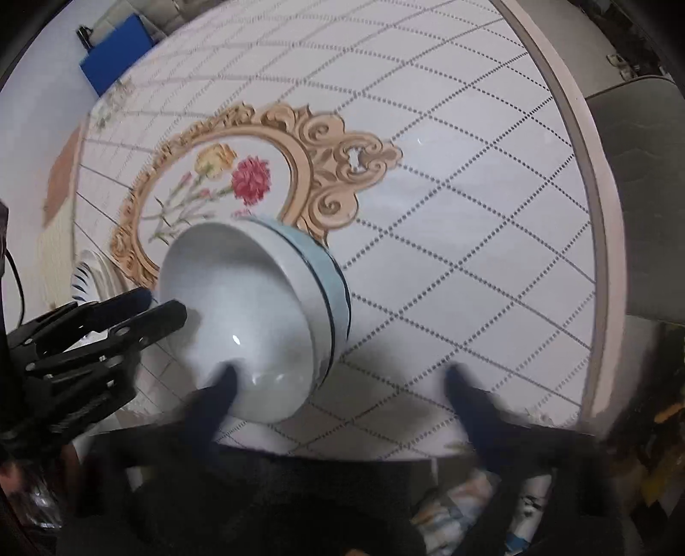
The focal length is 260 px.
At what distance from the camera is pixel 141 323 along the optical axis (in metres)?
0.10

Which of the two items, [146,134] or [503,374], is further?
[146,134]

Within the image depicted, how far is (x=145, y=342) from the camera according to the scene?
0.318 ft

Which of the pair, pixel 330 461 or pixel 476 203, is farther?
pixel 330 461

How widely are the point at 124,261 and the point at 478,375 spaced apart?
413 mm

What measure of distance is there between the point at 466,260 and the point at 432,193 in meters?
0.06

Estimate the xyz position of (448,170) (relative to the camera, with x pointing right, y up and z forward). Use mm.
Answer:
(78, 89, 168)

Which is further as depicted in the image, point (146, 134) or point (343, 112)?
point (146, 134)

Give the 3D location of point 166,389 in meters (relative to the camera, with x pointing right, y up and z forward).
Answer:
(-0.228, -0.130, 0.257)

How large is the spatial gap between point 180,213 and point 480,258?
10.86 inches

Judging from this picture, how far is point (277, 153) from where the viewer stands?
0.19m

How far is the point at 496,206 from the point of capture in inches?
6.44

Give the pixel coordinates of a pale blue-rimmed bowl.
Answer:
(329, 273)

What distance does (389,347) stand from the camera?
0.19 meters

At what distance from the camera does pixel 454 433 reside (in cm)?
19.1

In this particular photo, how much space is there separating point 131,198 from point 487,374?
1.420ft

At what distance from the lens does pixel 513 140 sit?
152 millimetres

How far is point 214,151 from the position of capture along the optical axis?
0.20 metres
